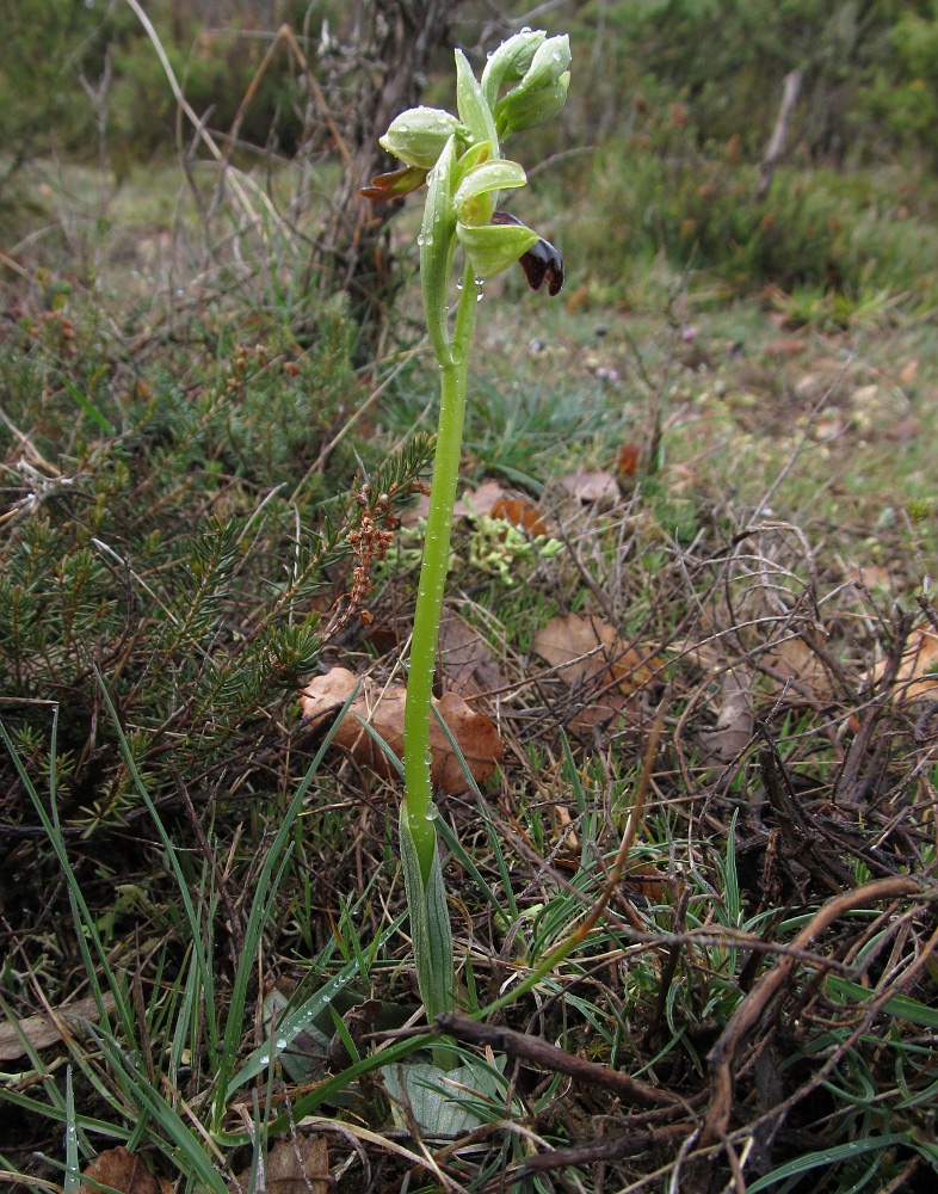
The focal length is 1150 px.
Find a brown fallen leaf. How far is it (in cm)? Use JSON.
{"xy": [392, 727], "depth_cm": 26.8}
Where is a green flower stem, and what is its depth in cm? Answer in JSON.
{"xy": [437, 578], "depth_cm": 20.0}
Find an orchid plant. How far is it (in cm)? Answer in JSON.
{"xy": [483, 251], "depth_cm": 18.6}
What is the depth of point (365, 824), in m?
0.254
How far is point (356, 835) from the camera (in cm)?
25.3
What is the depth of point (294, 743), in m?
0.263
